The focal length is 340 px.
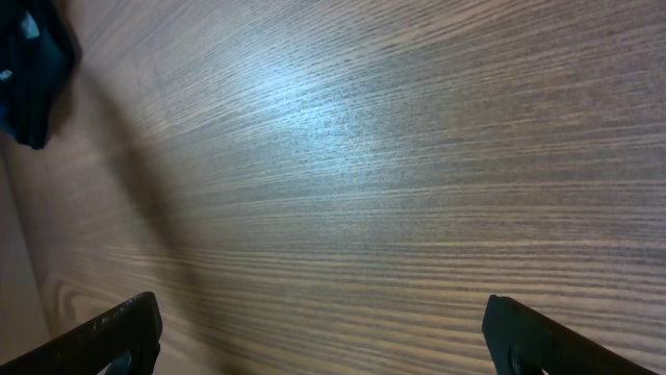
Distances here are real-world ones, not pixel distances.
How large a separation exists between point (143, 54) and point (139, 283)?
0.973 feet

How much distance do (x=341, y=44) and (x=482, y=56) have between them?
0.295 feet

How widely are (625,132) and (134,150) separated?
1.462 ft

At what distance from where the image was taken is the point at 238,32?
0.275 meters

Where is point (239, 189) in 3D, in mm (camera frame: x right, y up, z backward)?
(-81, -2, -307)

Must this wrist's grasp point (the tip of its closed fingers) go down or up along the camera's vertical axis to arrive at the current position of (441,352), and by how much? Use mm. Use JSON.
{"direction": "down", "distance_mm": 75}

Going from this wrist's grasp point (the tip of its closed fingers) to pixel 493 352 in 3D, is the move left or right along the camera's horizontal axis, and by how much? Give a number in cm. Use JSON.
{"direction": "right", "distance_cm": 4.5}

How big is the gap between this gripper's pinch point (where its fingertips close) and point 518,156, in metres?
0.139

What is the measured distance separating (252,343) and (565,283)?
27.9 cm

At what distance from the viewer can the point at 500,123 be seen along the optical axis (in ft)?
0.590

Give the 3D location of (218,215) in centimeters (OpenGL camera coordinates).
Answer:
(-10.9, -2.8, -33.1)

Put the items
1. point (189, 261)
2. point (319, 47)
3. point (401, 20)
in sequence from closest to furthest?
point (401, 20), point (319, 47), point (189, 261)

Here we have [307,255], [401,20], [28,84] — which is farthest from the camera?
[28,84]

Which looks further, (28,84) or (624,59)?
(28,84)

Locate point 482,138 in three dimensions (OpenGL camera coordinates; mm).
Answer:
(84, 27, -186)

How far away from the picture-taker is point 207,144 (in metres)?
0.322

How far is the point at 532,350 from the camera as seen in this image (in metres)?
0.075

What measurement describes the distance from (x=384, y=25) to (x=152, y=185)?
0.320 meters

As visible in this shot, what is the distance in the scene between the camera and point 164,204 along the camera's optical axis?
38.3 centimetres

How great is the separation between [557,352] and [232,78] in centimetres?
28.5

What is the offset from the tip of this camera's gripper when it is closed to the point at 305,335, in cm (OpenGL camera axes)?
(-2.1, -9.4, -19.6)

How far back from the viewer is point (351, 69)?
223 millimetres

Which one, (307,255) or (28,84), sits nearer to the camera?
(307,255)

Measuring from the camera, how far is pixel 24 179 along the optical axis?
67.0 cm

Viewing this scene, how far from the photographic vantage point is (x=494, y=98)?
0.179 meters

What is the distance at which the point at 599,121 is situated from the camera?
0.156 metres
